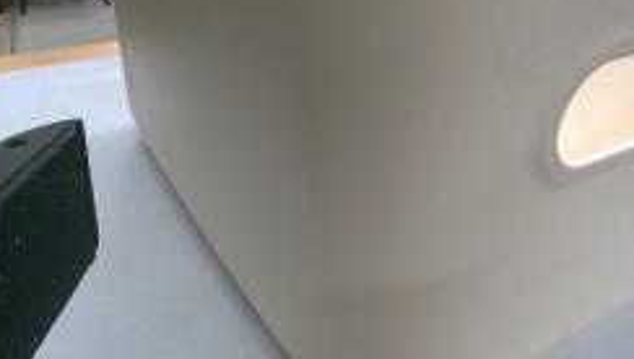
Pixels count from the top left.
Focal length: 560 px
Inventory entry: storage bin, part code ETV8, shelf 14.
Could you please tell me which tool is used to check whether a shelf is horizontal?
A spirit level
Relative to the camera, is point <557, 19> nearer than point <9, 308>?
No
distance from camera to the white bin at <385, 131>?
About 11.0 centimeters
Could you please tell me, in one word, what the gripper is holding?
Nothing
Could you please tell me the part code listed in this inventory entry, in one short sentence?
The part code is ETV8.
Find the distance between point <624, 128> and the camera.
About 23.0 centimeters
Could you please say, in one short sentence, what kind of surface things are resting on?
They are resting on a flat white surface.
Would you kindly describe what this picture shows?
A close-up view shows the side of a pale plastic container with a rounded handle opening, with a dark gripper part at the left edge.
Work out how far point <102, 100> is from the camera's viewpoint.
About 35.3 centimeters
